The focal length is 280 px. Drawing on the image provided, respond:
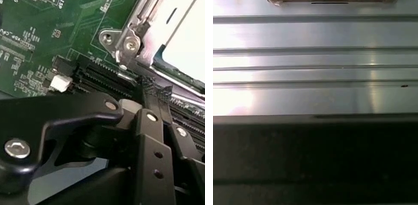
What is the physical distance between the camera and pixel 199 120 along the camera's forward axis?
168 millimetres

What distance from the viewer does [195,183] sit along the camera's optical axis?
0.09m

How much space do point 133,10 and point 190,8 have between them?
0.03 meters

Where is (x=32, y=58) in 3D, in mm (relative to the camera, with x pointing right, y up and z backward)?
(-40, 25, -164)

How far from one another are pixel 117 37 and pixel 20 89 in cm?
7.0

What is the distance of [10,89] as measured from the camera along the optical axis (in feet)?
0.58

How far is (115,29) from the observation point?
14.9 centimetres

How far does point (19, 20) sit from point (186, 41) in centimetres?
8.9

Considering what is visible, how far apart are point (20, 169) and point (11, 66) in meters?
0.11

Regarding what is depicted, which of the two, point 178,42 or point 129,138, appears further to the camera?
point 178,42

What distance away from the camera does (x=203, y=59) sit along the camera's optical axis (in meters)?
0.14

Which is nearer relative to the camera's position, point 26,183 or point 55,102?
point 26,183

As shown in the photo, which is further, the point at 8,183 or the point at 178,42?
the point at 178,42

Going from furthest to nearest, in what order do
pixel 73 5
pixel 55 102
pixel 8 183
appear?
pixel 73 5 > pixel 55 102 > pixel 8 183

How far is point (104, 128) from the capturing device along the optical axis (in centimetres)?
10.7

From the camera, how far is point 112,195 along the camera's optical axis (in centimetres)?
7.6

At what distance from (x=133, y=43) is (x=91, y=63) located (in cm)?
2.7

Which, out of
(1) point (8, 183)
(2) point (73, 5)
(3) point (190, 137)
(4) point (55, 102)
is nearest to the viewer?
(1) point (8, 183)

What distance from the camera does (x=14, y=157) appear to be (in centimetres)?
7.1

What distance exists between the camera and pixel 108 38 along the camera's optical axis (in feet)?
0.50

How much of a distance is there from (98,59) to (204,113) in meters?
0.07

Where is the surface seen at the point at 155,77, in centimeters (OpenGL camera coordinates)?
(3.1, 1.5, -15.8)

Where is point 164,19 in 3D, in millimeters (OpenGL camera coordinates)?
(31, 41, -136)
